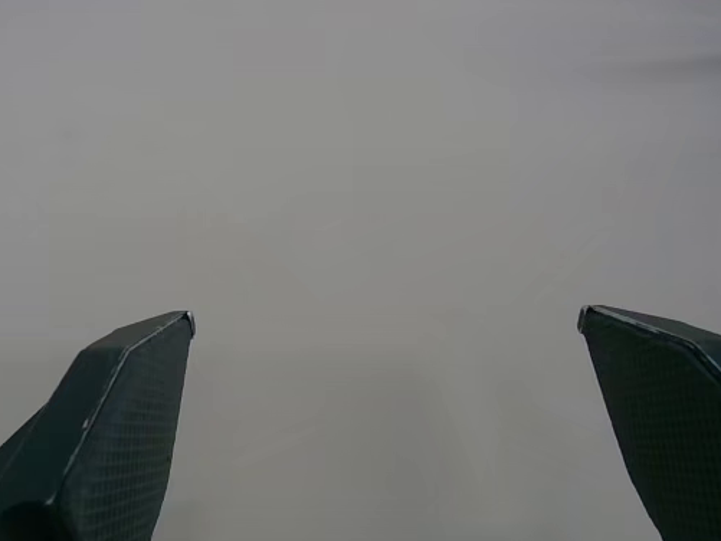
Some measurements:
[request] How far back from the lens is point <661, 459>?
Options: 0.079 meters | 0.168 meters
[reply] 0.079 meters
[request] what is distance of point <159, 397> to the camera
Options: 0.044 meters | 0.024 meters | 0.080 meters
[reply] 0.080 meters
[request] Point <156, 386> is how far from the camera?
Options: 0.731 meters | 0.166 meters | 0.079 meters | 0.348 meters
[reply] 0.079 meters
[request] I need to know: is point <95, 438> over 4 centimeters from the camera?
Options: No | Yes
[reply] Yes
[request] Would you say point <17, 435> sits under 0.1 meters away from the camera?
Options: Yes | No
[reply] Yes
